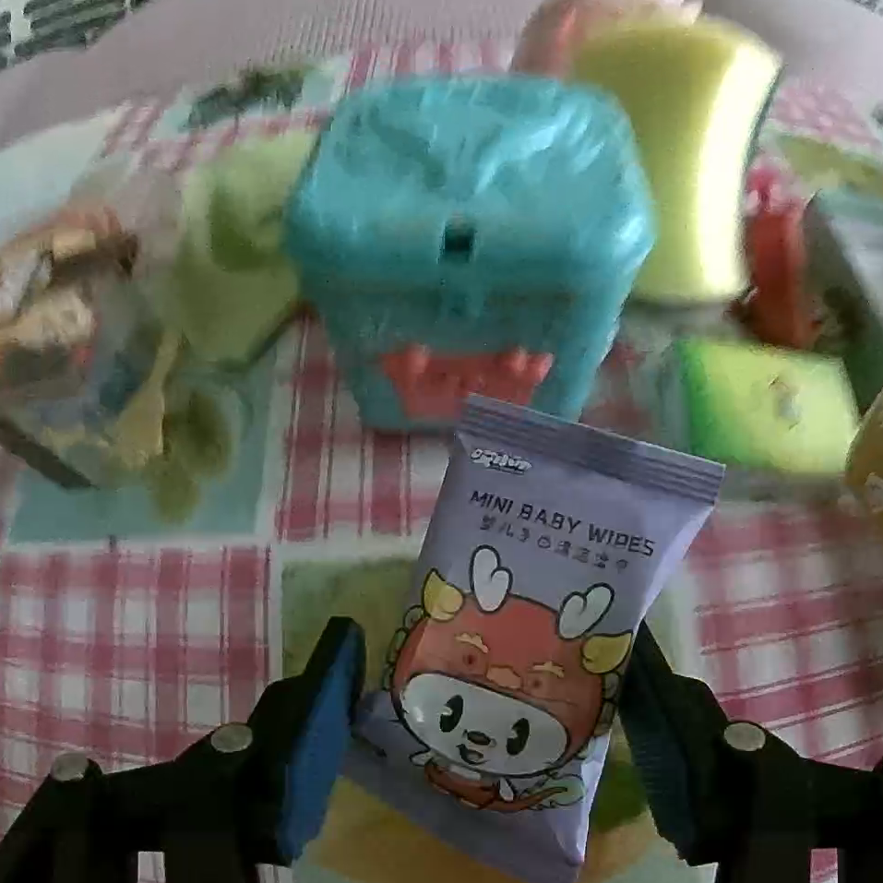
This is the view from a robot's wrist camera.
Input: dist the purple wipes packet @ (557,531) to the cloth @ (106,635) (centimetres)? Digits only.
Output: 14
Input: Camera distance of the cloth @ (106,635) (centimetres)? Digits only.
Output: 15
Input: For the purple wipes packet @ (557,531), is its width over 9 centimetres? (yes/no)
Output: No.
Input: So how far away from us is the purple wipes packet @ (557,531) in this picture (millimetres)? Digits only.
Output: 115
